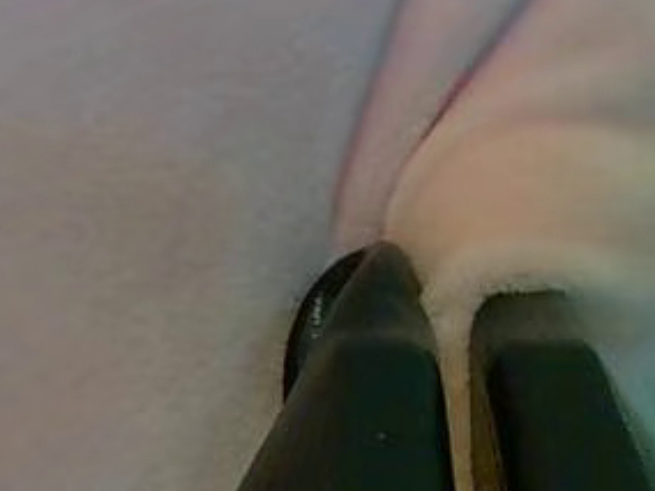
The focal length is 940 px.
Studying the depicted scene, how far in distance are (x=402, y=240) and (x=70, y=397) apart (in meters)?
0.038

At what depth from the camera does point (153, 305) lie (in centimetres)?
10.2

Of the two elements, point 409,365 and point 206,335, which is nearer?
point 409,365

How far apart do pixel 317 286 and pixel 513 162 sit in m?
0.028

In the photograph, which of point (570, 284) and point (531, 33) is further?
point (531, 33)

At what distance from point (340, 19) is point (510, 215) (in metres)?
0.035

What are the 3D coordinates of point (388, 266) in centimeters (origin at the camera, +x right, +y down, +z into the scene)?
(0.6, 0.2, 8.8)

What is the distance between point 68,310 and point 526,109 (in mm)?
57

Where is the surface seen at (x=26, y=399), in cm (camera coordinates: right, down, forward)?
(-3.0, 1.6, 9.6)

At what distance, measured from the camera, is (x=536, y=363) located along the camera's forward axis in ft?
0.242

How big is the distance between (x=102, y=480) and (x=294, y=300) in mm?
28

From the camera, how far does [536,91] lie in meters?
0.112

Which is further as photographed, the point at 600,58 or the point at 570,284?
the point at 600,58

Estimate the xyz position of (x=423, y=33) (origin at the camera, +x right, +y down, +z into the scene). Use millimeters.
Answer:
(12, -27, 116)

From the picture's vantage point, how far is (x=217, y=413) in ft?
0.326

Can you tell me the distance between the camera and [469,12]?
11.7cm

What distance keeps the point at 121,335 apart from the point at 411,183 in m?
0.036

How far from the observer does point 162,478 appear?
0.314 ft

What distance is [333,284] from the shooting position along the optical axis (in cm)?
9.3

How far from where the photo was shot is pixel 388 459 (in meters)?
0.065

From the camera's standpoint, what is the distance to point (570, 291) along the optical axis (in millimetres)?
89
